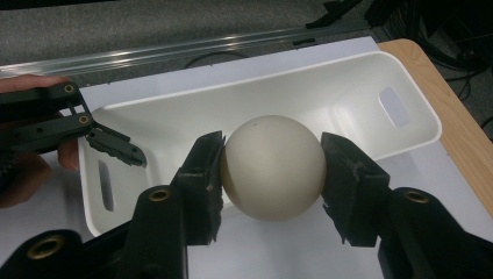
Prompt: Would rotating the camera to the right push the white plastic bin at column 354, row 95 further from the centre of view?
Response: no

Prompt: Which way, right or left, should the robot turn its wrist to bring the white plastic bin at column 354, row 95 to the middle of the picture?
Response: right

